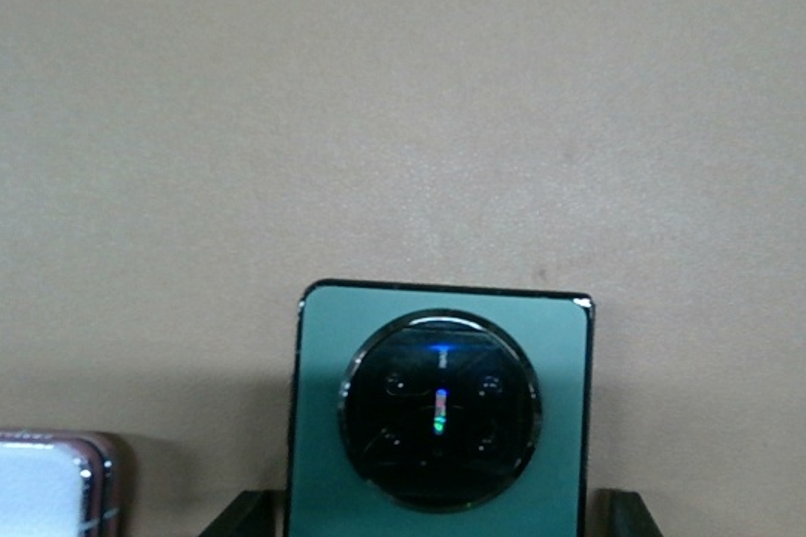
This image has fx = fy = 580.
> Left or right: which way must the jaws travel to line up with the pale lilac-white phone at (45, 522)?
left
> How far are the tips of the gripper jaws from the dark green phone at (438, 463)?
3.9 cm
